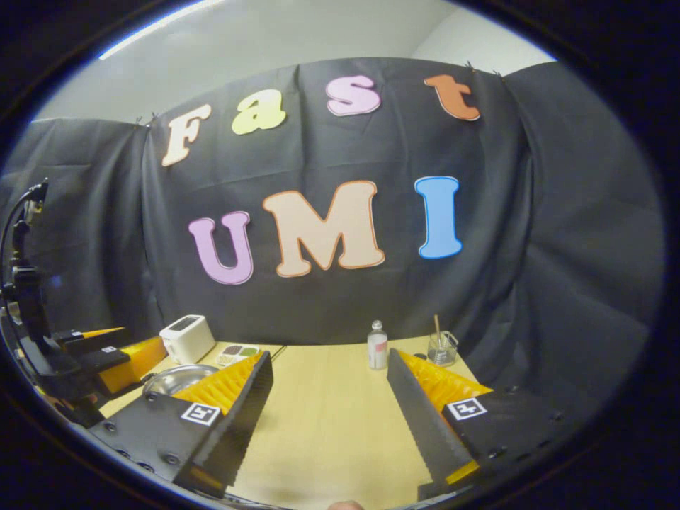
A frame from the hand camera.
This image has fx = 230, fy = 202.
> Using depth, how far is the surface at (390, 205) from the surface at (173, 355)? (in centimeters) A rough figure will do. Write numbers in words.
Ninety-four centimetres
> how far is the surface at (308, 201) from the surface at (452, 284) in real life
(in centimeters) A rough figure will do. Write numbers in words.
Fifty-five centimetres
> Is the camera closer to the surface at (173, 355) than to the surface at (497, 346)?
Yep
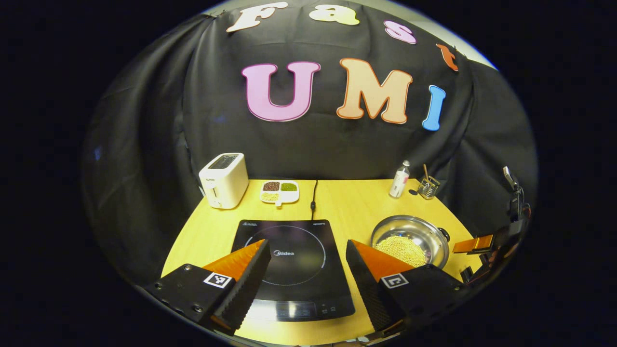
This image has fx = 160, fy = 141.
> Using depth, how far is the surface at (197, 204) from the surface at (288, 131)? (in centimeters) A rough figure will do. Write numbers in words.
Seventy centimetres
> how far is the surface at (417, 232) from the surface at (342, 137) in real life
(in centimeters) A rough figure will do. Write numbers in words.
Forty-nine centimetres
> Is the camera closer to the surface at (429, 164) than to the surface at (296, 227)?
Nope
